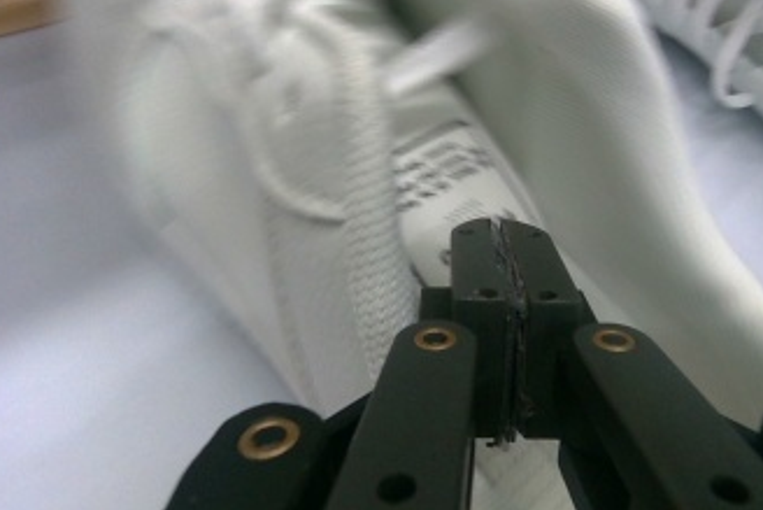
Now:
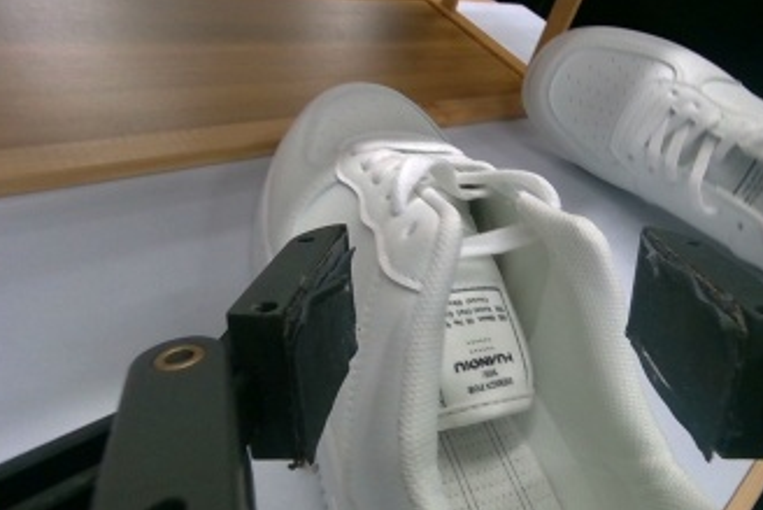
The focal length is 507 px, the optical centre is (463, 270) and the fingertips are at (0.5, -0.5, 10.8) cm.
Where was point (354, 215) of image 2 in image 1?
[194, 89]
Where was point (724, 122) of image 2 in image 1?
out of view
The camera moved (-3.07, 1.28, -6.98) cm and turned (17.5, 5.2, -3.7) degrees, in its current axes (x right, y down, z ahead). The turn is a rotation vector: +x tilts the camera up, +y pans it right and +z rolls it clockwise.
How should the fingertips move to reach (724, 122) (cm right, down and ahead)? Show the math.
In image 1: out of view, so can't triangulate
Depth by eye ≈ 30.6 cm
Right of the camera ≈ 15.9 cm
Down from the camera ≈ -9.0 cm
Offset = (right, down, depth) − fingertips = (15.9, -9.0, 30.6) − (0.5, -0.5, 10.8) = (15.4, -8.5, 19.8) cm
Between the fingers? no
